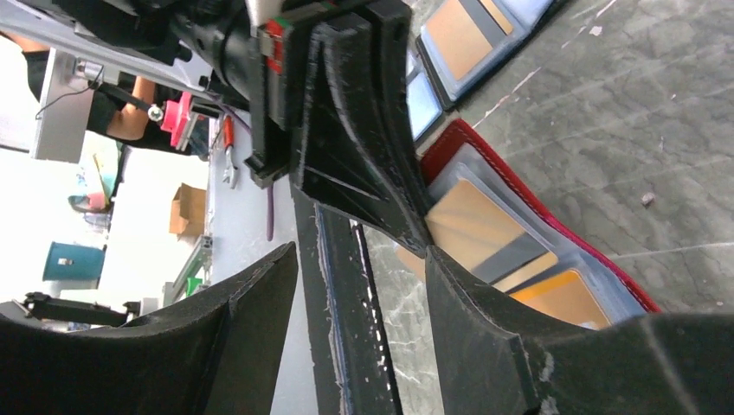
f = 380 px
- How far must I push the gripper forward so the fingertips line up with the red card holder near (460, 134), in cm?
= 5.4
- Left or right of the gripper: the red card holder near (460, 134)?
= right
